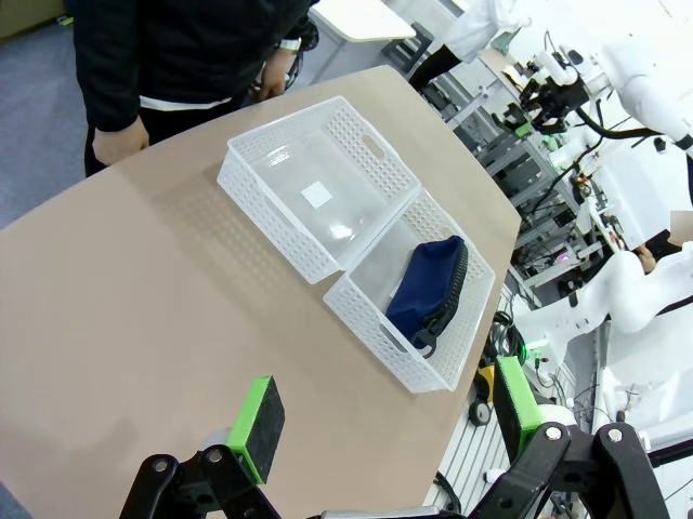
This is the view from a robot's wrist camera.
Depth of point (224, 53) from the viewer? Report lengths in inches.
Maybe 20.7 in.
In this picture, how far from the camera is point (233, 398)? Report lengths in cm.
39.0 cm.
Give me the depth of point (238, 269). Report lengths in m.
About 0.466 m.
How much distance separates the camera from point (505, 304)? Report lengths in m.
Roughly 1.062 m from the viewpoint.
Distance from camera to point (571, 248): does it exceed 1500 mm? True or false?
true
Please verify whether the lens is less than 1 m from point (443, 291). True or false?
true
